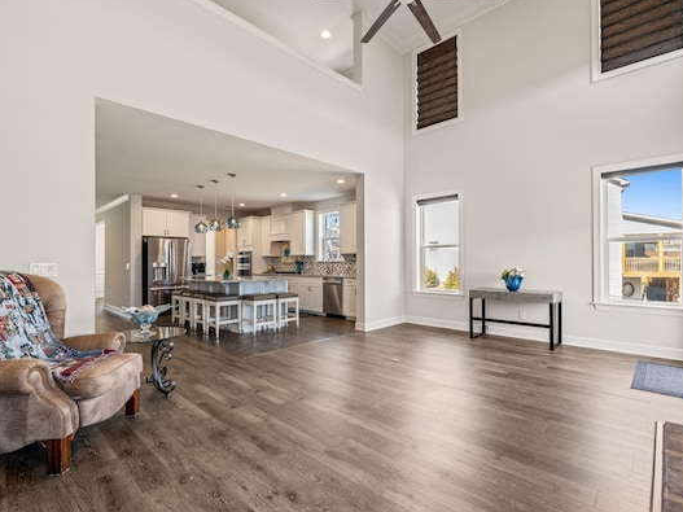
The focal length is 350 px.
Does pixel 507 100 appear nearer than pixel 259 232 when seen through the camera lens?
Yes

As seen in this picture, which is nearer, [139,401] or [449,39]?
[139,401]

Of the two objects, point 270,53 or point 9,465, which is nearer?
point 9,465

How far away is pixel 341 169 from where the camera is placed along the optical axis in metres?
5.66

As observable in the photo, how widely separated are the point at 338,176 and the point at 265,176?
1301 mm

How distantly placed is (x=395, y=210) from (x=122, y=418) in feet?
16.4

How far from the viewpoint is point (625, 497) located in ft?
5.34

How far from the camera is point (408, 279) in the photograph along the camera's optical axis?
21.5 feet

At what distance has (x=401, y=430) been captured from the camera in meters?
2.41

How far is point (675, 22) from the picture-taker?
3.82 m

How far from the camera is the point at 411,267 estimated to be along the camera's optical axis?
651cm

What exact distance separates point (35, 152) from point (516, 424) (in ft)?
14.0

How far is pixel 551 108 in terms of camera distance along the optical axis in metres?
4.78

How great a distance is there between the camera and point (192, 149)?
16.0 feet

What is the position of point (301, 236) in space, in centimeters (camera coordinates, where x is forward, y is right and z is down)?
(879, -94, -47)

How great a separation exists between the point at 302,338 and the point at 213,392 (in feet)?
7.27

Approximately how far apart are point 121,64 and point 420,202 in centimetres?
466

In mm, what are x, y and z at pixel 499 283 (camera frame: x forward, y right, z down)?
(5265, 2445, 418)

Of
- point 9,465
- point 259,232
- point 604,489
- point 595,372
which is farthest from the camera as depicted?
point 259,232

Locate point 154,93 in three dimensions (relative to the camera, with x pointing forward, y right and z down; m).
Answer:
(3.69, -1.82, -1.59)

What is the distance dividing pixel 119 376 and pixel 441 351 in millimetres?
3417

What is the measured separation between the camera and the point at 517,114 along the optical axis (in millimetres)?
5117

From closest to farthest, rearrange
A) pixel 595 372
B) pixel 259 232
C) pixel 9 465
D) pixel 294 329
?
pixel 9 465, pixel 595 372, pixel 294 329, pixel 259 232
